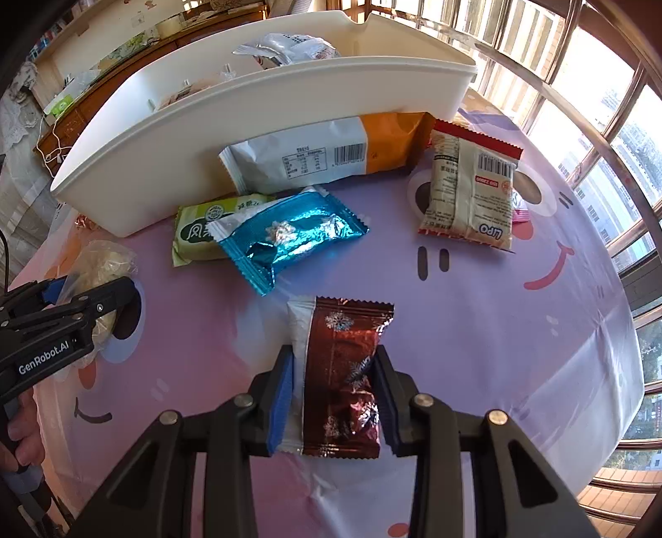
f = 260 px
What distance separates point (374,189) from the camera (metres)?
0.169
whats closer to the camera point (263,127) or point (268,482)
point (268,482)
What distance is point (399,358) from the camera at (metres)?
0.124
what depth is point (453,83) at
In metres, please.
0.115
